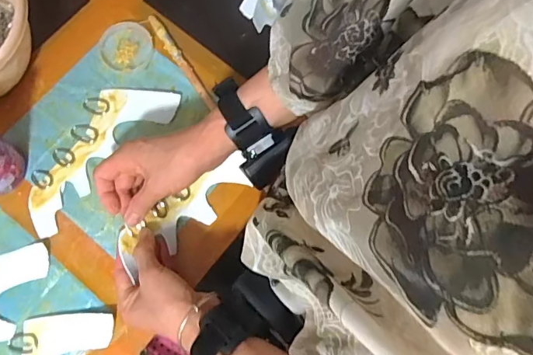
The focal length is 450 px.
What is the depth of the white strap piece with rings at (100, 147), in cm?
52.1
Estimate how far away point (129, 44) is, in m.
0.55
